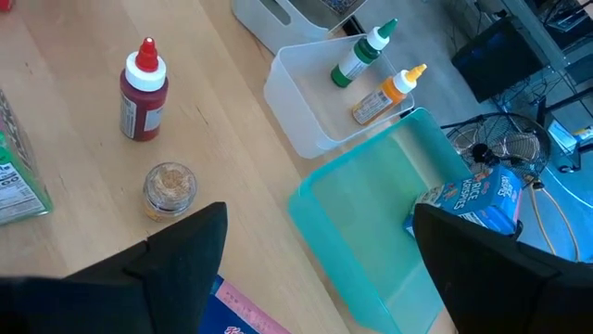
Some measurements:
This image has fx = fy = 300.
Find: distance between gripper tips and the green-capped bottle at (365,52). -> roughly 0.350 m
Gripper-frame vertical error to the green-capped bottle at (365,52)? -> up: 0.055 m
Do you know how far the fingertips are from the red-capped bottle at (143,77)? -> roughly 0.182 m
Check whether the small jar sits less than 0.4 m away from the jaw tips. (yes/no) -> yes
